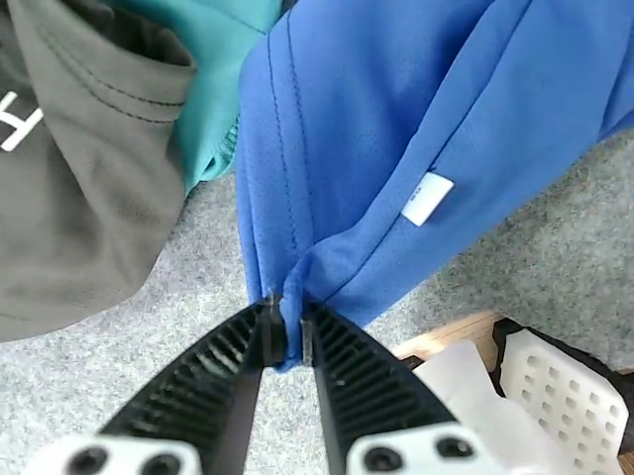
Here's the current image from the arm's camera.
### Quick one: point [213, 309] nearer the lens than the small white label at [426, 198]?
Nope.

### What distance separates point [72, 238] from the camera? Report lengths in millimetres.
The depth is 172 mm.

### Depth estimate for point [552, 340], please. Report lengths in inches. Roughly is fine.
Its depth is about 8 in.

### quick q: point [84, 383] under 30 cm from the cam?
Yep.

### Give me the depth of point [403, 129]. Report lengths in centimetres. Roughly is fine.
Approximately 14 cm.

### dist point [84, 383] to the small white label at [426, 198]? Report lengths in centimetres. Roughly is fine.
My estimate is 22 cm.

